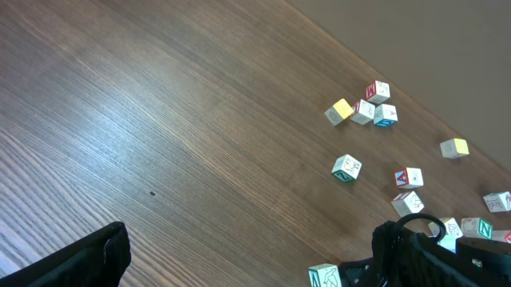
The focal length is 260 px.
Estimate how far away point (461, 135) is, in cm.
54.7
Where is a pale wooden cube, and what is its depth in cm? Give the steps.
Pixel: (453, 147)
Edge pixels: (452, 139), (456, 157)
Apparent span = sqrt((456 - 452)^2 + (157 - 139)^2) = 18 px
Physical span ≈ 3.7 cm
Distance = focal length * physical span / apparent span = 260 * 3.7 / 18 = 53.4 cm
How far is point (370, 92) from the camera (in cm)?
49.0
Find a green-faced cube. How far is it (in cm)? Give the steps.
Pixel: (348, 166)
Edge pixels: (335, 162), (357, 175)
Apparent span = sqrt((357 - 335)^2 + (175 - 162)^2) = 26 px
Physical span ≈ 3.9 cm
Distance = focal length * physical span / apparent span = 260 * 3.9 / 26 = 39.0 cm
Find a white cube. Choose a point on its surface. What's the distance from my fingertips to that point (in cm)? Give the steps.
Where the fingertips would meet: pixel (253, 235), depth ≈ 9.5 cm
White cube: pixel (323, 273), depth ≈ 33.6 cm
Forward = object depth - fingertip depth = 33.6 - 9.5 = 24.1 cm
Right of the fingertips ≈ 9.0 cm
Down from the fingertips ≈ 13.6 cm
Distance = sqrt(forward^2 + right^2 + down^2) = sqrt(24.1^2 + 9.0^2 + 13.6^2) = 29.1 cm
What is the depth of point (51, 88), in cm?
35.1
